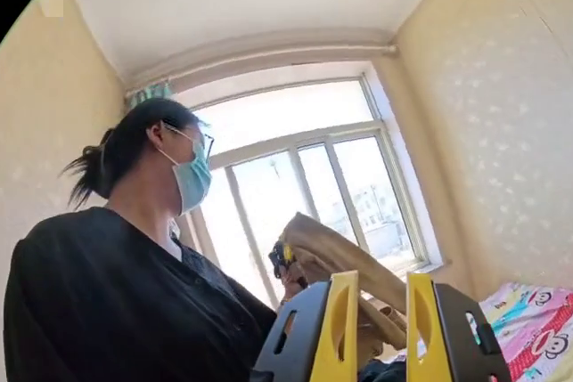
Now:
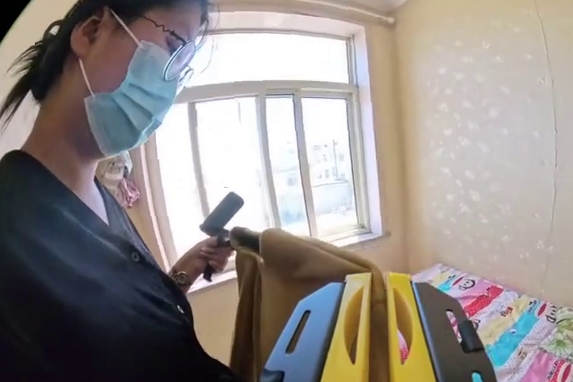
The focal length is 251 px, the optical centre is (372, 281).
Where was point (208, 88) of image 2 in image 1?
[241, 151]
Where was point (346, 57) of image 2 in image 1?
[363, 95]
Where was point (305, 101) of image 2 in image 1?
[337, 147]
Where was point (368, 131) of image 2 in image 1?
[405, 162]
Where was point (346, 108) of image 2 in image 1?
[377, 144]
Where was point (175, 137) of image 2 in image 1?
[218, 203]
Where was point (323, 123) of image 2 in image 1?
[358, 166]
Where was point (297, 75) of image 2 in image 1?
[321, 123]
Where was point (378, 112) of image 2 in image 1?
[409, 141]
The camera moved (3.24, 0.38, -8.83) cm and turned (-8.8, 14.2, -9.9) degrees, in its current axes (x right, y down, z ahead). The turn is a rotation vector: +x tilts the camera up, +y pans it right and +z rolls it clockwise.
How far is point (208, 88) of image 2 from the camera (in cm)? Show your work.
Match in image 1: (241, 151)
Lens distortion: too large to triangulate
Estimated depth: about 122.3 cm
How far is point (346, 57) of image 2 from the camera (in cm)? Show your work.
Match in image 1: (363, 95)
Lens distortion: too large to triangulate
Estimated depth: about 171.3 cm
